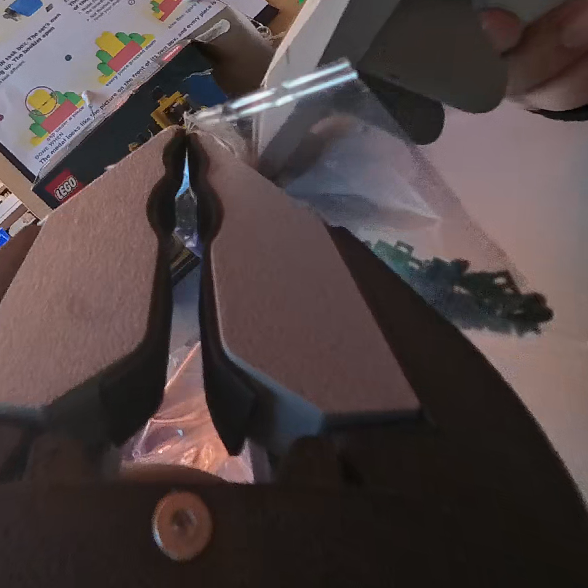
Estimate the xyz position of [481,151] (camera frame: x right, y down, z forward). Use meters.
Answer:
(0.087, -0.072, 0.253)

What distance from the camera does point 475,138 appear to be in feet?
0.856

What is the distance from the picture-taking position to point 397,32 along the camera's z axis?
0.129 meters

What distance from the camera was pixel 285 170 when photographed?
12.4 centimetres

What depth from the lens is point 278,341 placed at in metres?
0.078

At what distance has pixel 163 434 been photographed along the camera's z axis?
249 mm

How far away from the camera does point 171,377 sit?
11.14 inches

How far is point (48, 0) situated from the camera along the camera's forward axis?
0.401m

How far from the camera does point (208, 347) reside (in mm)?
77

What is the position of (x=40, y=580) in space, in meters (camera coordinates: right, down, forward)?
(-0.024, 0.026, 0.049)

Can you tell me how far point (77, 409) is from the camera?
6.6 cm
